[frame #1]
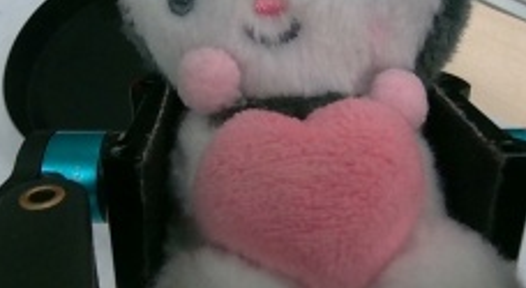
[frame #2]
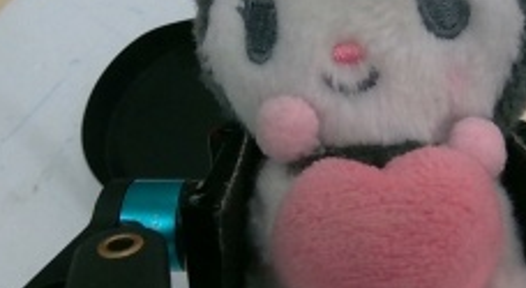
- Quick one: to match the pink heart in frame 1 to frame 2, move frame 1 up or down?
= down
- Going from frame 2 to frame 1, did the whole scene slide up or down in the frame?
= up
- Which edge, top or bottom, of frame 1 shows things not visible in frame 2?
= bottom
